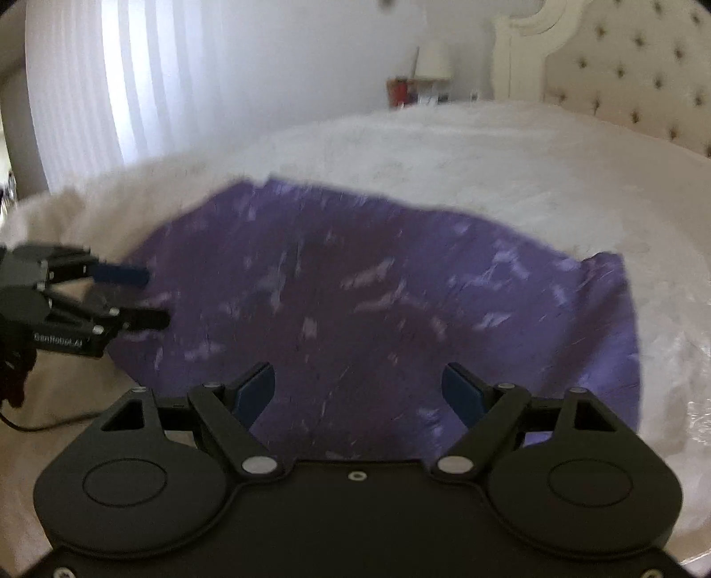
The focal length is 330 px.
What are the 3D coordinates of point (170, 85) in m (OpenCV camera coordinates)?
(-0.848, -0.955, 1.081)

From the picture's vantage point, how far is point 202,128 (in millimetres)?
1281

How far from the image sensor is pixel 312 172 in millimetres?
513

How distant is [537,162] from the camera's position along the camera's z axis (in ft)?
1.778

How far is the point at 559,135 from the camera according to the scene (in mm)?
698

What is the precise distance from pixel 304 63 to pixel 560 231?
5.068 feet

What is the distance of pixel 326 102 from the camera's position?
1506mm

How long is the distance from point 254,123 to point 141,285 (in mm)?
1433

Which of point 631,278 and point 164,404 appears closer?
point 164,404

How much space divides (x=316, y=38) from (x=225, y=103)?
55.6cm

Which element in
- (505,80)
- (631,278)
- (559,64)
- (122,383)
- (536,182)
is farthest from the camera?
(505,80)

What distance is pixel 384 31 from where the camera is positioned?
1382 millimetres

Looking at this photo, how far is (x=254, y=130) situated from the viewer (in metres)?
1.414

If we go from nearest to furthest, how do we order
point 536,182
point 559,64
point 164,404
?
point 164,404, point 536,182, point 559,64

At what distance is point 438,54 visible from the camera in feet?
4.620

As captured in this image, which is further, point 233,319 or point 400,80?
point 400,80

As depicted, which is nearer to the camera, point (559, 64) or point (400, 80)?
point (559, 64)

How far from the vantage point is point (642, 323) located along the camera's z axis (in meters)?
0.212

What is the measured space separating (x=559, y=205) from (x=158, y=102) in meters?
1.577

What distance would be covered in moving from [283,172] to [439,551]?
1.839ft

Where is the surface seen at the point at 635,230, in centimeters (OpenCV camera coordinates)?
(38.1, -9.4, 33.4)

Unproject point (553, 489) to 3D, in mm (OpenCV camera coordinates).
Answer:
(36, 36, 47)

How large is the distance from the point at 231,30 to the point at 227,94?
0.330 m
